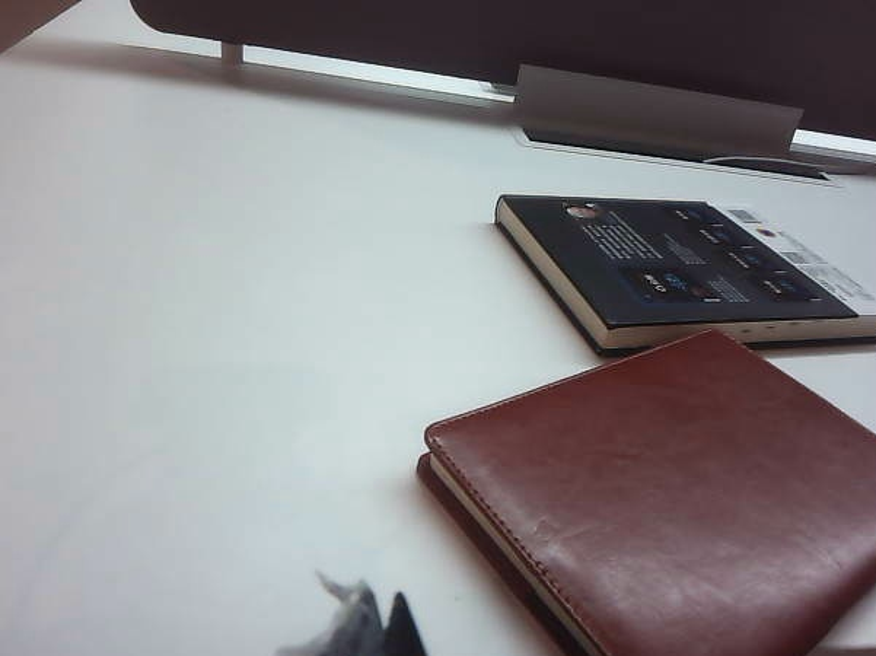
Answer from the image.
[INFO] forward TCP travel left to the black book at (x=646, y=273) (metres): 0.348
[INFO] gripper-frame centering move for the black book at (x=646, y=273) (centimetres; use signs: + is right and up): (+14.1, -8.9)
